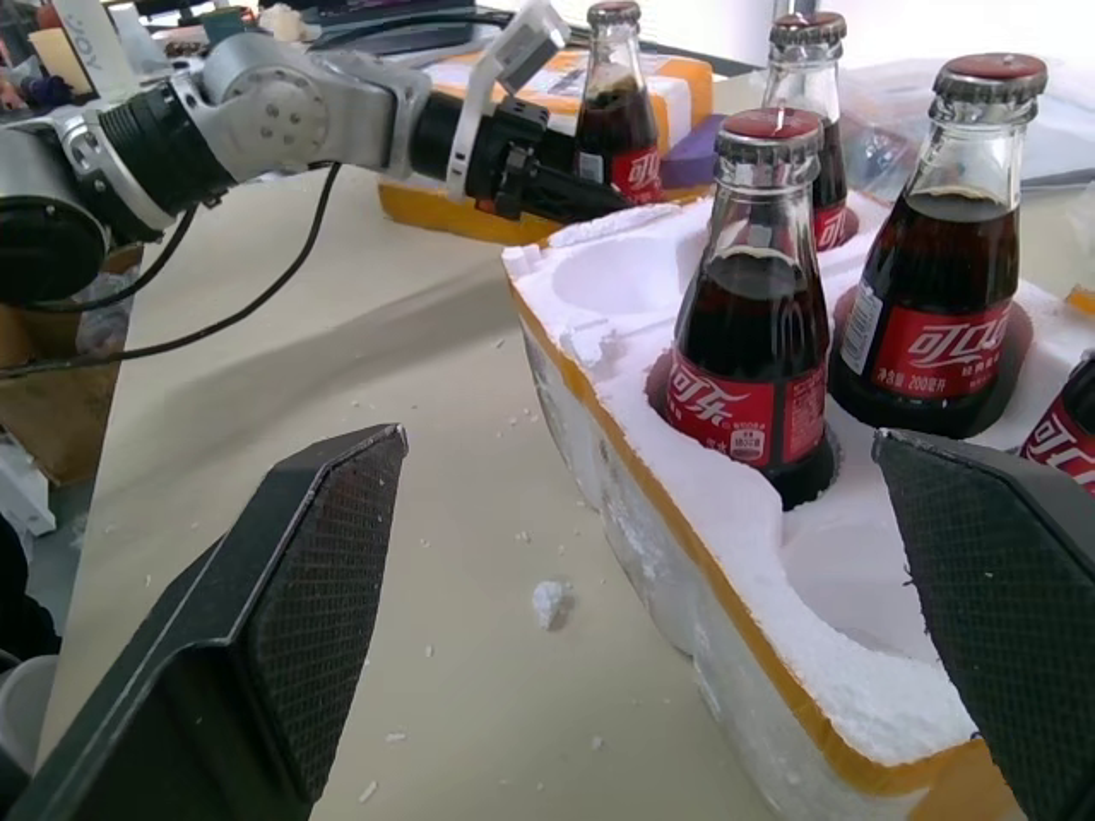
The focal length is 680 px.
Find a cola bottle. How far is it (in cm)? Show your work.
Pixel: (746, 372)
Opposite edges: (679, 312), (823, 307)
Apparent span = √((823 - 679)² + (312 - 307)²) = 144 px
Actual span ≈ 4.1 cm
Distance from the camera = focal length · actual span / apparent span = 680 · 4.1 / 144 = 19.4 cm
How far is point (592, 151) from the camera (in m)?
0.39
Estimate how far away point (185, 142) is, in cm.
34.2
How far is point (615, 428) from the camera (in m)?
0.22
